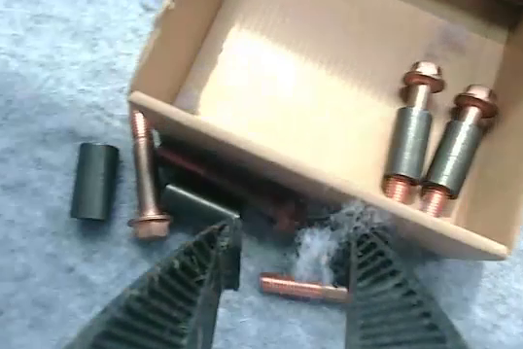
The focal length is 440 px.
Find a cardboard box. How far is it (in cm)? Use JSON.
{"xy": [283, 60], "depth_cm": 22.7}
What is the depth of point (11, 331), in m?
0.191
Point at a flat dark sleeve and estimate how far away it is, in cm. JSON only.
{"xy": [196, 204], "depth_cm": 19.4}
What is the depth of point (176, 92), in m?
0.216
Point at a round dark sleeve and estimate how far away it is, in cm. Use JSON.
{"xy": [94, 180], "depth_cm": 19.3}
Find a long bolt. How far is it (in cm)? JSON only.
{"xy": [144, 178], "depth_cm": 20.0}
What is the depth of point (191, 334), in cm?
8.7
